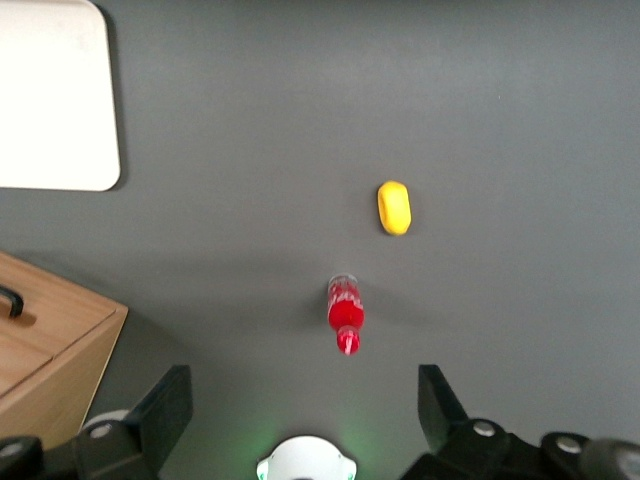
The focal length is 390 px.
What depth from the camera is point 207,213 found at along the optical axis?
0.616 m

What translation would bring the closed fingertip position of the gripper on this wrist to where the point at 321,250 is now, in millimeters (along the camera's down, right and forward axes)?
(-36, 4, 479)

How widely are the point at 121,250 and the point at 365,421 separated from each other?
531 mm

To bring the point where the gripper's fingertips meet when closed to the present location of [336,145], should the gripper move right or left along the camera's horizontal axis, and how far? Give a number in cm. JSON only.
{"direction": "right", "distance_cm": 2.7}

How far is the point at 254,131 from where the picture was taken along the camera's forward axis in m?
0.584

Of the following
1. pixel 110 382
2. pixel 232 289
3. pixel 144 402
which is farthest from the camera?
pixel 110 382

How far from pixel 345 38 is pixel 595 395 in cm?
76.7

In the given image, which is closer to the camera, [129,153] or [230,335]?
[129,153]

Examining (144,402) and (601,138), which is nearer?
(144,402)

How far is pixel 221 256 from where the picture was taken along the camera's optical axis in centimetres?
63.4

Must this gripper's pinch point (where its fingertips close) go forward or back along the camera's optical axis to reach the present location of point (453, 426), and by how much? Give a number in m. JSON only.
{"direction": "back", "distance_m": 0.053}

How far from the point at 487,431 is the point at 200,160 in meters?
0.579

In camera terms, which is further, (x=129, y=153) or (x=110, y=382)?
(x=110, y=382)

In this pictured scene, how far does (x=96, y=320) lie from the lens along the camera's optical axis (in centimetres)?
58.7

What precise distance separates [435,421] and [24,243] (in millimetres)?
738

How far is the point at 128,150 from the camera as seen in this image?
23.22 inches

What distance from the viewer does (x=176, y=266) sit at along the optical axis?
2.095 ft

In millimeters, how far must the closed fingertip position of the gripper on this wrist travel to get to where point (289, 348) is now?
545

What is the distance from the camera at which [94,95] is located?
1.861 ft

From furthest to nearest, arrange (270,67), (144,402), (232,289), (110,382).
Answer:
1. (110,382)
2. (232,289)
3. (270,67)
4. (144,402)

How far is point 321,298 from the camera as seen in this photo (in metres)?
0.655

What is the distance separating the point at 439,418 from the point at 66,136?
2.207 ft

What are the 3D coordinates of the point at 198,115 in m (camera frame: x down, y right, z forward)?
(-0.188, -0.190, 0.577)

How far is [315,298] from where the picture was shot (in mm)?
655

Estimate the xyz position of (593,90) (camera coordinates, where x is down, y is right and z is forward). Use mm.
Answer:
(-226, 404, 574)

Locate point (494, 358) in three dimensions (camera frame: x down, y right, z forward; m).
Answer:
(0.213, 0.305, 0.688)

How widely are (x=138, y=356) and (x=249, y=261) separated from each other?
0.273 m
